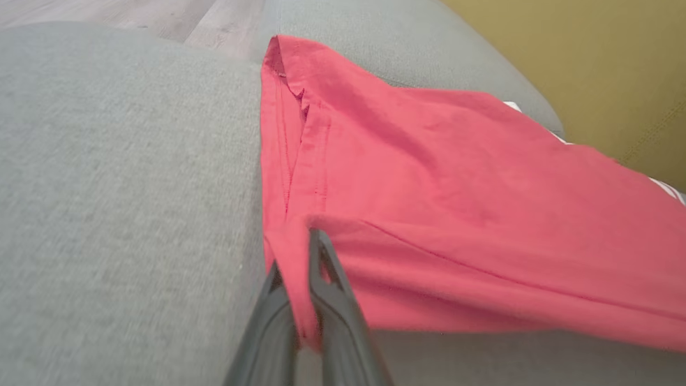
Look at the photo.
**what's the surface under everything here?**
Grey fabric upholstery, like a sofa.

**the depth at the red shirt at (x=451, y=181) in centimeters?**
Around 22 cm

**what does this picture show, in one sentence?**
A gripper is holding a fold of red fabric that's spread over a grey padded surface.

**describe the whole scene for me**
A red piece of clothing is lying on grey upholstery, with the gripper's dark jaws pinching a fold of it near the bottom of the view. A mustard yellow surface is at the top right, and some pale wood-look flooring shows at the top left.

